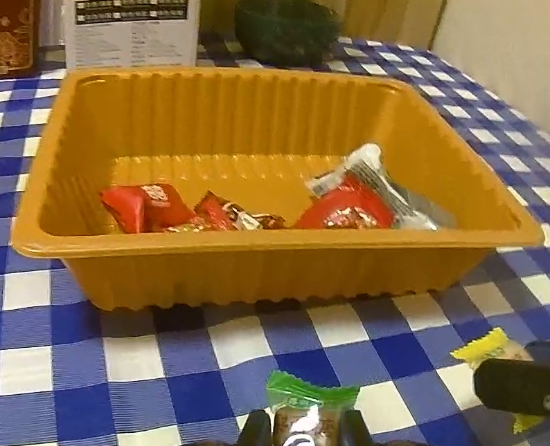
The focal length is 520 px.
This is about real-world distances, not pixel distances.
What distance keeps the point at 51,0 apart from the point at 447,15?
0.561 metres

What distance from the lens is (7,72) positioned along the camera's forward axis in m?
0.475

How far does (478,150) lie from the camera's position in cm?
48.8

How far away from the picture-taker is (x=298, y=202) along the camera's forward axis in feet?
1.187

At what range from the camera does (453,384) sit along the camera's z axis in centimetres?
24.8

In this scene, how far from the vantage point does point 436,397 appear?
9.44 inches

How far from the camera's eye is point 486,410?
0.772ft

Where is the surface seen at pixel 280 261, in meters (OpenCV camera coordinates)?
(0.003, 0.018, 0.246)

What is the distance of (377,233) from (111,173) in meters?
0.211

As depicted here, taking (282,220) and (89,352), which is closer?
(89,352)

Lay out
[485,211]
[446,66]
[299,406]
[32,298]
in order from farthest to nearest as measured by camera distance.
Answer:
1. [446,66]
2. [485,211]
3. [32,298]
4. [299,406]

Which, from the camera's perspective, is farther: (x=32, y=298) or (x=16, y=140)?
(x=16, y=140)

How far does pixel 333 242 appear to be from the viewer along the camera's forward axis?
8.93 inches

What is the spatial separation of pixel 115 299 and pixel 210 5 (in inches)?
18.87

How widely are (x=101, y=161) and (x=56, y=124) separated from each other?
0.265 ft

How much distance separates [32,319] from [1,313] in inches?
0.74

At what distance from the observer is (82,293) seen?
26.6cm

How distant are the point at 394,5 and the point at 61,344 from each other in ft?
2.173

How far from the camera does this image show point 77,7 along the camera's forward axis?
438 millimetres

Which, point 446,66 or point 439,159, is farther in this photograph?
point 446,66

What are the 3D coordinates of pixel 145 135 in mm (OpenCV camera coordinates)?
(-96, -67, 376)

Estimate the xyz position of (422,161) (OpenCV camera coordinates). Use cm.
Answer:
(10.6, -4.7, 36.4)

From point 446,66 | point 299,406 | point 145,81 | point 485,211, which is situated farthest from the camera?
point 446,66
